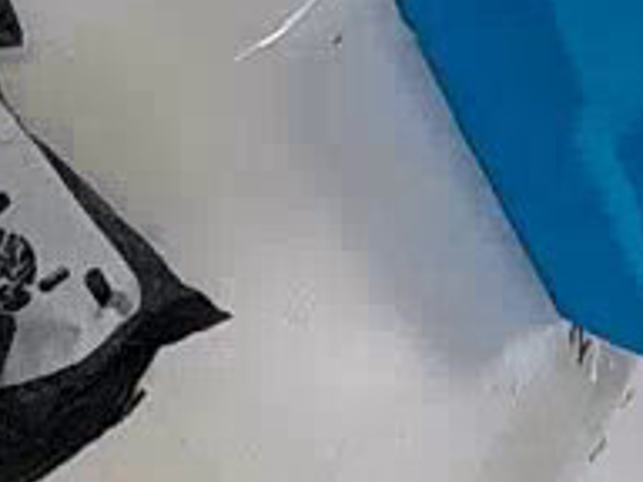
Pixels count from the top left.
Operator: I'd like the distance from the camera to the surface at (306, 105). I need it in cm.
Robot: It's roughly 31.5 cm from the lens.
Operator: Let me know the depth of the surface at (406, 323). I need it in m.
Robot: Approximately 0.360 m.
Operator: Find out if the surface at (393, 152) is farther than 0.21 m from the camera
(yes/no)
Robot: Yes.
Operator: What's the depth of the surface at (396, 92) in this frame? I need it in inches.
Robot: Its depth is about 13.8 in.
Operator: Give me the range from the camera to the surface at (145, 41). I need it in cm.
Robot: It's roughly 26.5 cm from the lens.
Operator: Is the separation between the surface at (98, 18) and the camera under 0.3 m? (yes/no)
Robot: Yes.
